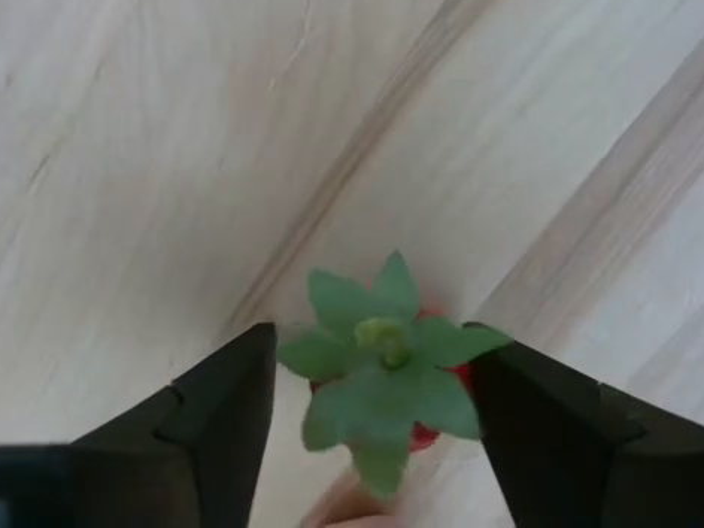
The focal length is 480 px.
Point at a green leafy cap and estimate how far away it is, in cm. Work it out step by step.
Position in the image: (382, 370)
Edges: (321, 451), (425, 316)
Size in the image = sqrt((425 - 321)**2 + (451 - 316)**2) = 170 px
True size ~ 3.3 cm
Depth = focal length * true size / size in the image = 480 * 3.3 / 170 = 9.3 cm
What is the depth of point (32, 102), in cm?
9.1
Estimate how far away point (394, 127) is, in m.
0.098
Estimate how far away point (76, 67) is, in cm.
8.9
